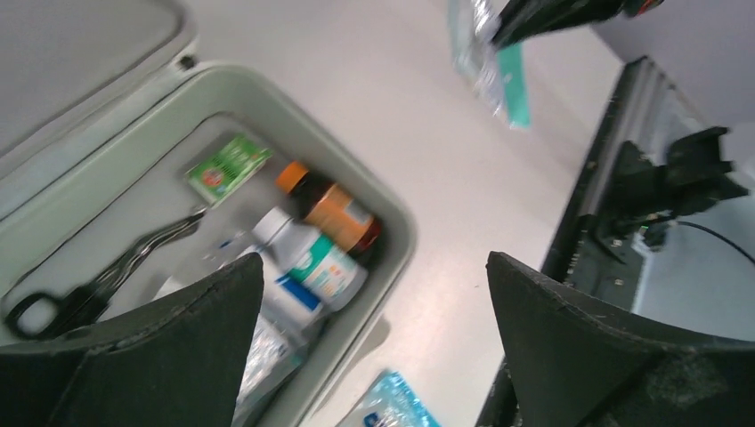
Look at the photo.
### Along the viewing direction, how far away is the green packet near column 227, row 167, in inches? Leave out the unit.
12.8

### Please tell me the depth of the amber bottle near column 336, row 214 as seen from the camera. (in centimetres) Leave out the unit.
33.3

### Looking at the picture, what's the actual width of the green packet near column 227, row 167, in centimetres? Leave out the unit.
3.4

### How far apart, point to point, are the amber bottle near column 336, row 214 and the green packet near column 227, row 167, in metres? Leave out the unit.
0.101

